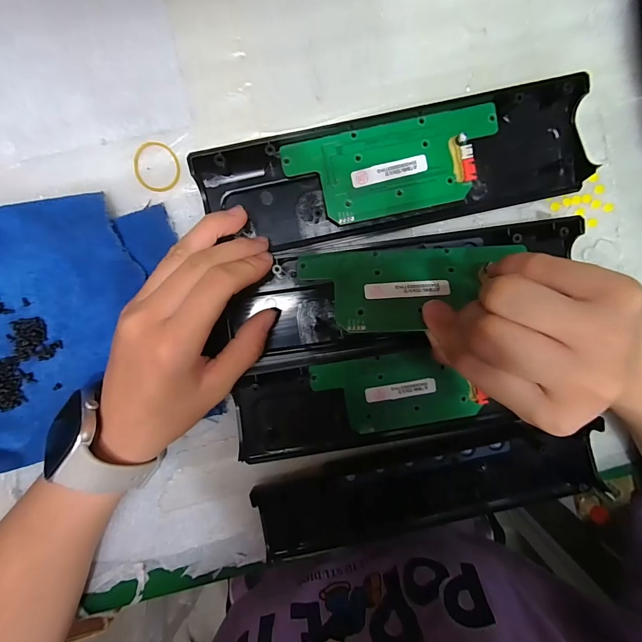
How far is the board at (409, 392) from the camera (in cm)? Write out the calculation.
Edges: (309, 368), (488, 402)
True size ≈ 12.7 cm
Size in pixels = √((488 − 309)² + (402 − 368)²) = 182 px
Focal length ≈ 340 px
Distance = focal length × true size ÷ size in pixels = 340 × 12.7 ÷ 182 = 23.7 cm
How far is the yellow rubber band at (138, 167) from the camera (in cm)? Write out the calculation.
Edges: (156, 141), (156, 192)
True size ≈ 3.3 cm
Size in pixels = 192 − 141 = 51 px
Distance = focal length × true size ÷ size in pixels = 340 × 3.3 ÷ 51 = 22.0 cm
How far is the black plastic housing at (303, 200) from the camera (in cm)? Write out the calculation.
Edges: (204, 211), (579, 132)
True size ≈ 24.7 cm
Size in pixels = √((579 − 204)² + (211 − 132)²) = 383 px
Distance = focal length × true size ÷ size in pixels = 340 × 24.7 ÷ 383 = 21.9 cm
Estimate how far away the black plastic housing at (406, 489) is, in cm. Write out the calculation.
Edges: (251, 505), (602, 425)
True size ≈ 25.9 cm
Size in pixels = √((602 − 251)² + (505 − 425)²) = 360 px
Distance = focal length × true size ÷ size in pixels = 340 × 25.9 ÷ 360 = 24.5 cm
